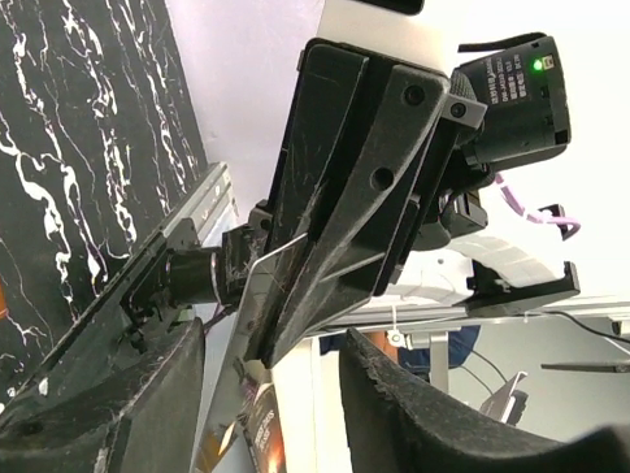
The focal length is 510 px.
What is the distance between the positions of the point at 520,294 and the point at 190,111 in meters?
0.47

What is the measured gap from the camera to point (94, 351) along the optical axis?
1.337ft

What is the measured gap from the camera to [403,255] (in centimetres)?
24.3

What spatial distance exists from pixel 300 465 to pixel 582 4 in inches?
32.67

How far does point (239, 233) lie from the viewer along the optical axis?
20.56 inches

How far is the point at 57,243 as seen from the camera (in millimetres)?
379

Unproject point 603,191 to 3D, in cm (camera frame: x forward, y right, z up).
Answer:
(74.4, 40.1, 6.2)

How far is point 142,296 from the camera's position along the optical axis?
48.6 cm

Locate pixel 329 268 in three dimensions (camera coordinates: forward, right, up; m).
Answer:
(0.197, 0.005, -0.012)

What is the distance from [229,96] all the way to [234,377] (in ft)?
2.10

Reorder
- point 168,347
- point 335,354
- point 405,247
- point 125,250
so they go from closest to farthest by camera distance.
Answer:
point 168,347, point 405,247, point 125,250, point 335,354

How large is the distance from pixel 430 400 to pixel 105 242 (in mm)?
414

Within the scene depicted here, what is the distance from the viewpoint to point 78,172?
0.42 metres

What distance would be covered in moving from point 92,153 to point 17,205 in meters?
0.12

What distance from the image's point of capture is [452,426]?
0.251 ft

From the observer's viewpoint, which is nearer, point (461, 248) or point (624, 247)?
point (461, 248)

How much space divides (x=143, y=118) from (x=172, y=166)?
76 mm

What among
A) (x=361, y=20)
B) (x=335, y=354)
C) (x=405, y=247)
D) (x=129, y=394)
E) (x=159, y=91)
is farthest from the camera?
(x=335, y=354)

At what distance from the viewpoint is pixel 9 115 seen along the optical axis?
344mm

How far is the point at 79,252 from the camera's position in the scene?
405 millimetres

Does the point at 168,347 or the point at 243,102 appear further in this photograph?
the point at 243,102

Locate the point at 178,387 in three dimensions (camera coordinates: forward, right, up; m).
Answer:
(0.109, -0.030, -0.034)

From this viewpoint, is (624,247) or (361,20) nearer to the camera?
(361,20)
